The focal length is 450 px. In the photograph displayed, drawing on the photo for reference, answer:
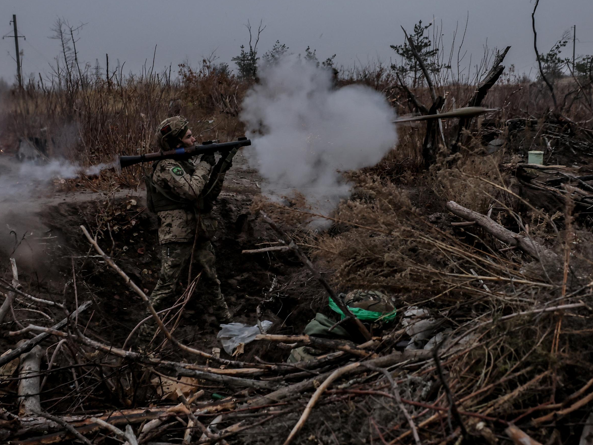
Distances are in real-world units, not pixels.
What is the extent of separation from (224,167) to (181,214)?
64 cm

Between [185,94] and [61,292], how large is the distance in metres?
6.10

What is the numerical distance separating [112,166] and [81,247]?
1.99 meters

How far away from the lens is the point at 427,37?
974 cm

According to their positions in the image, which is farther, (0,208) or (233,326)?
(0,208)

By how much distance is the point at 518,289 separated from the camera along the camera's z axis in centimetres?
213

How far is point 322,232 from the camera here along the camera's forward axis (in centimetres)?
549

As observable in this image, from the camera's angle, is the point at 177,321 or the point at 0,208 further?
the point at 0,208

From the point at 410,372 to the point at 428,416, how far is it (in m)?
0.36

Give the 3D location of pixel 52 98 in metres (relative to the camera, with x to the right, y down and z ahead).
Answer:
(-4.51, -2.29, 8.72)

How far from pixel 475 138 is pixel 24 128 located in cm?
751

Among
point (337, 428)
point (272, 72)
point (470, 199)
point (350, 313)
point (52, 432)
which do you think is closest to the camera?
point (337, 428)

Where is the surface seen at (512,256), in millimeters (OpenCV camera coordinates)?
(1421, 222, 2870)

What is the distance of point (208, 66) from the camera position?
1085 cm

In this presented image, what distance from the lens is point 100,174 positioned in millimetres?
6980

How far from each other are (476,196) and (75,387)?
11.8ft

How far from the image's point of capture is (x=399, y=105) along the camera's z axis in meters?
7.77

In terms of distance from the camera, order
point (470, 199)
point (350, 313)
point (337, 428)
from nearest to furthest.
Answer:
point (337, 428), point (350, 313), point (470, 199)

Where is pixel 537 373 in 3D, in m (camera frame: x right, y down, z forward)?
(0.99, 0.62, 1.76)

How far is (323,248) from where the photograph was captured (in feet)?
9.31

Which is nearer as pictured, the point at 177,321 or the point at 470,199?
the point at 177,321

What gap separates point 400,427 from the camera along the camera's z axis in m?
1.65

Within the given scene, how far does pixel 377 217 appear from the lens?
112 inches
